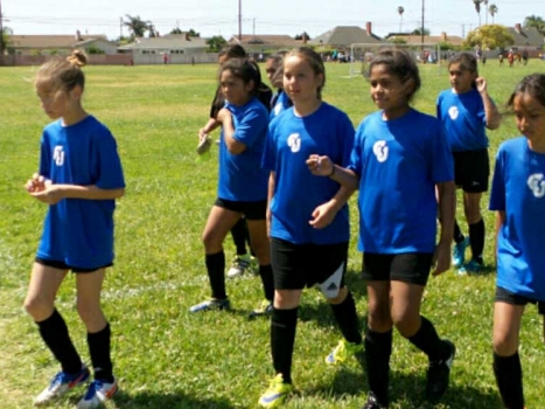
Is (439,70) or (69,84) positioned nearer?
(69,84)

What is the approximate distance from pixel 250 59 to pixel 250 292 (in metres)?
1.92

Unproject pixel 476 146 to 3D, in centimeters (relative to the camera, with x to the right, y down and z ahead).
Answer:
(177, -50, 654)

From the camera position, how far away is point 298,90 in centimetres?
415

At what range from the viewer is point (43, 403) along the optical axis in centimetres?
444

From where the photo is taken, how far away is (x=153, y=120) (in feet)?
70.3

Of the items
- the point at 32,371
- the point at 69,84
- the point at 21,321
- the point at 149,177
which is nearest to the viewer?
the point at 69,84

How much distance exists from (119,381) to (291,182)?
1.67 m

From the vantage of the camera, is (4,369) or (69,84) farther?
(4,369)

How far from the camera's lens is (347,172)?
4.02 meters

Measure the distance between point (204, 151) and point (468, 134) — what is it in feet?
7.39

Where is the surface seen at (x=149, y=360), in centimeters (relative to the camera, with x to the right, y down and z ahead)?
(-80, 102, 504)

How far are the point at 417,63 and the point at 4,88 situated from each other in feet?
124

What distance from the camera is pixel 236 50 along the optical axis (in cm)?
638

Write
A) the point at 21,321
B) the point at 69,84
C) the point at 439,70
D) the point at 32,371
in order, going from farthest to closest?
1. the point at 439,70
2. the point at 21,321
3. the point at 32,371
4. the point at 69,84

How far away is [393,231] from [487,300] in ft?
7.95

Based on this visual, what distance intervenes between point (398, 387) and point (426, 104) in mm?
20484

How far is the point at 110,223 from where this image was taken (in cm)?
431

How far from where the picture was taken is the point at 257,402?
440cm

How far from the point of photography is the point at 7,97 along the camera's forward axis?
103ft

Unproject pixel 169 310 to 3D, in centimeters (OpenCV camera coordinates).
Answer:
(-80, 82, 601)

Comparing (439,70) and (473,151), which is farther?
(439,70)

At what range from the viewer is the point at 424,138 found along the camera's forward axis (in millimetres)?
3836
